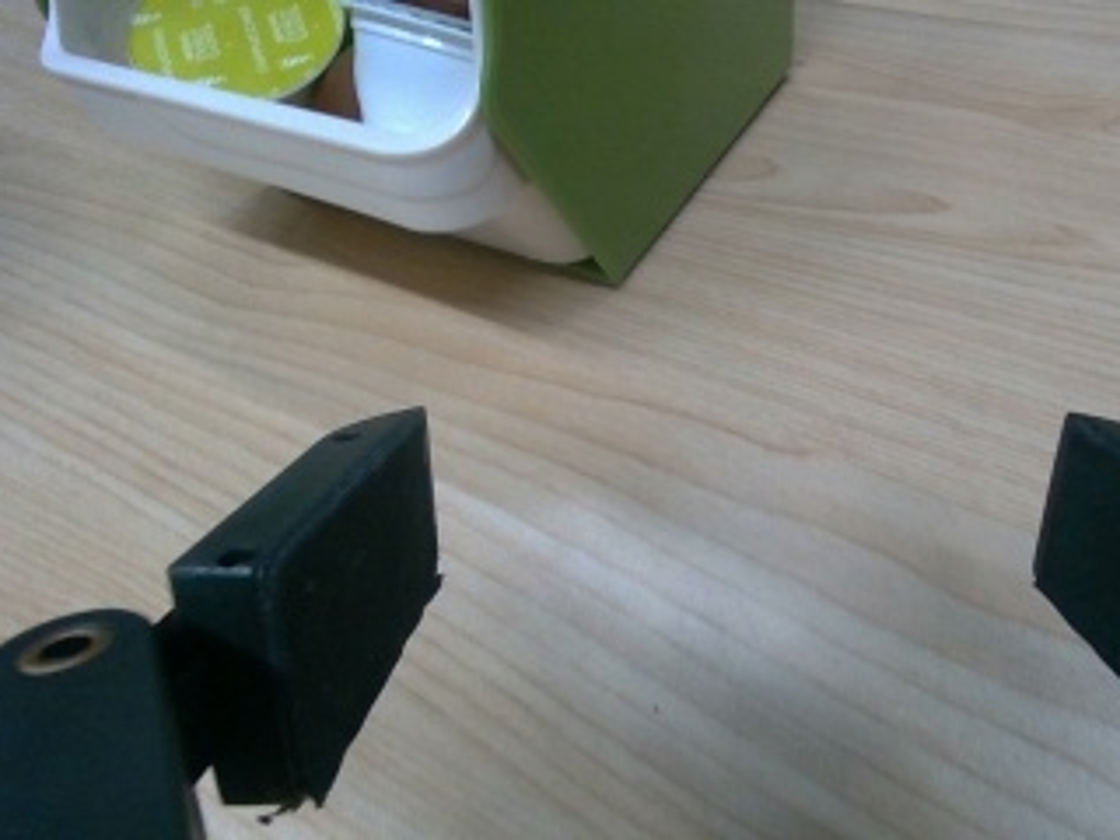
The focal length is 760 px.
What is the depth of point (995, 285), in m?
0.187
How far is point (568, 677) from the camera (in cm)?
13.7
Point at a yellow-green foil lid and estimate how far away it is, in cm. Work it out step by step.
Location: (250, 47)
Edges: (131, 49), (337, 49)
Span in the image = 337 − 131 = 206 px
Actual span ≈ 5.0 cm
Distance from the camera = focal length × actual span / span in the image = 760 × 5.0 / 206 = 18.4 cm
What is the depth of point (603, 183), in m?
0.174
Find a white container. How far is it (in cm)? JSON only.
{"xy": [432, 180], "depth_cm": 13.9}
